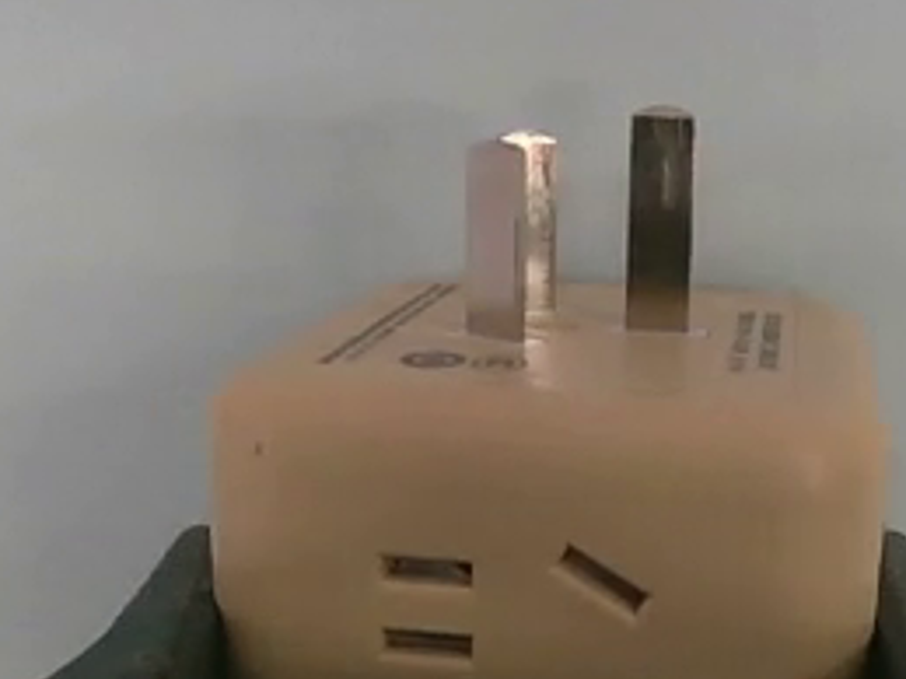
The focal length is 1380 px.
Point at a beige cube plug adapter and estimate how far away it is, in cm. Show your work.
Pixel: (550, 554)
Edge pixels: (218, 574), (876, 574)
Size in the image = 876 - 218 = 658 px
Physical size ≈ 5.2 cm
Distance = focal length × physical size / size in the image = 1380 × 5.2 / 658 = 10.9 cm
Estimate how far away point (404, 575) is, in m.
0.107
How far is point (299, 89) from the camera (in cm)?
16.3
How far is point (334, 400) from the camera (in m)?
0.105
